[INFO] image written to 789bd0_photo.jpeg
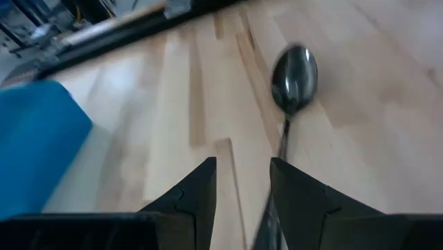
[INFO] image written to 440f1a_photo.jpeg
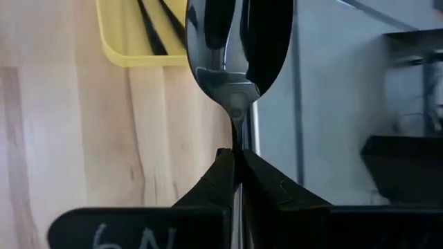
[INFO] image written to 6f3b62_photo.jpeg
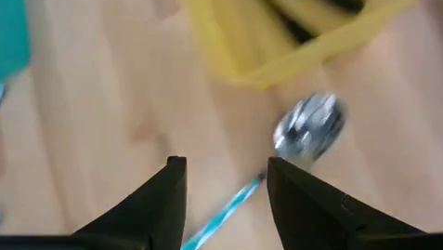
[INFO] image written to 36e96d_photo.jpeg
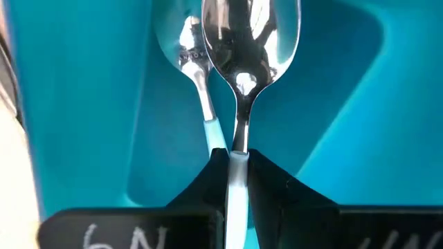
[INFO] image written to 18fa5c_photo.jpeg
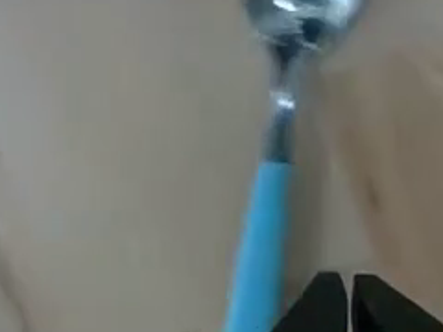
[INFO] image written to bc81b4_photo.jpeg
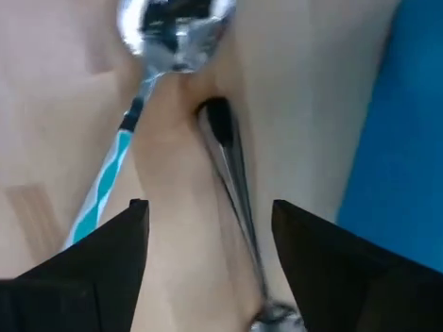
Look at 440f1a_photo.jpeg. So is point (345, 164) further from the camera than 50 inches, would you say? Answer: Yes
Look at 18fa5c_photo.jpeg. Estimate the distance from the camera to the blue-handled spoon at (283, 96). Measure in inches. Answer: About 6.1 inches
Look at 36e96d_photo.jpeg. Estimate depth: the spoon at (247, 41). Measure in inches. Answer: About 3.6 inches
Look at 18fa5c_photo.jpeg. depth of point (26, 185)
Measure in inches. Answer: About 6.8 inches
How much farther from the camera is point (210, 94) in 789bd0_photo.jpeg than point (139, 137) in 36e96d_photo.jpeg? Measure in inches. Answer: 4.7 inches
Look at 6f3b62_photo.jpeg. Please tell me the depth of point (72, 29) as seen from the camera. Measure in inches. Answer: About 11.2 inches
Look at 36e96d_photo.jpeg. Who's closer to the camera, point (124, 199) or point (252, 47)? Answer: Point (252, 47)
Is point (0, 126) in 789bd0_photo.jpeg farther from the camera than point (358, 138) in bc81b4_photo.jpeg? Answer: Yes
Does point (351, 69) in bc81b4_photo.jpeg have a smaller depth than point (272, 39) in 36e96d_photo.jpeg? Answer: No
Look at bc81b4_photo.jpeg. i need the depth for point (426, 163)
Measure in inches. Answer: About 4.9 inches
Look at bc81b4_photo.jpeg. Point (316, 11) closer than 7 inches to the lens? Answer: Yes
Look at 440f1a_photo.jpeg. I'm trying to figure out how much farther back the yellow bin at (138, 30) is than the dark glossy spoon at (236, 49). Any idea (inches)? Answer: About 6.0 inches
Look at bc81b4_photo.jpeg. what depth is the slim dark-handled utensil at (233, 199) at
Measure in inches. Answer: About 6.4 inches
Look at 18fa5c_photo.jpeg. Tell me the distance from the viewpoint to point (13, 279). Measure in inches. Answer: About 7.0 inches
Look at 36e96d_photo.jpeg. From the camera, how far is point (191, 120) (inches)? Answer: About 5.2 inches
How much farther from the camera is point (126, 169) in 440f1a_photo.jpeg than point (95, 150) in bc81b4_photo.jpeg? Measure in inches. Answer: 4.2 inches
